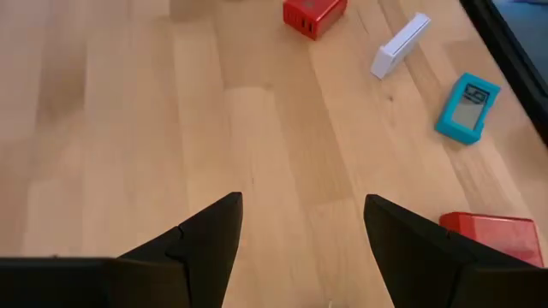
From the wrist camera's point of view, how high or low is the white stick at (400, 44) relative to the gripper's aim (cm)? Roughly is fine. up by 7 centimeters
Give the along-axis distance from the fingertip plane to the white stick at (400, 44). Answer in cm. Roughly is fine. roughly 18 centimeters
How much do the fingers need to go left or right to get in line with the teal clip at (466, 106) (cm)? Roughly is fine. right by 17 centimeters
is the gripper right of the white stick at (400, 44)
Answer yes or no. no
